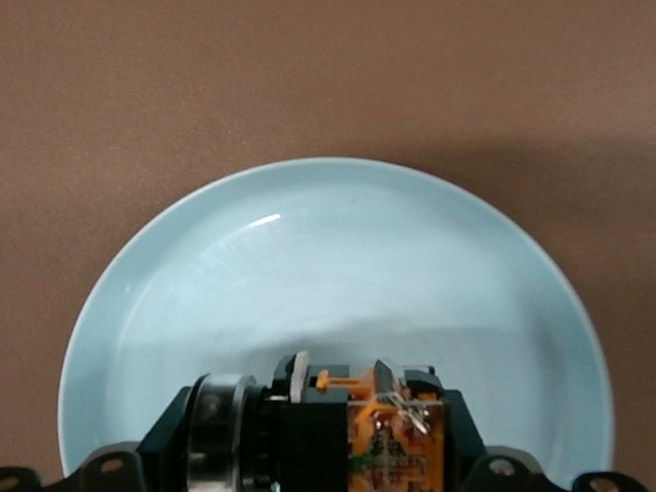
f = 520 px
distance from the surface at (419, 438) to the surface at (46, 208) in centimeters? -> 15.4 centimeters
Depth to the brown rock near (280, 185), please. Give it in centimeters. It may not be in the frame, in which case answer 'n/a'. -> n/a
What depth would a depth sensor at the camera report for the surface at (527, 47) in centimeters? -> 17.4 centimeters
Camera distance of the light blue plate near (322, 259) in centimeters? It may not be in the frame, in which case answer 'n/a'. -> 18.0 centimeters
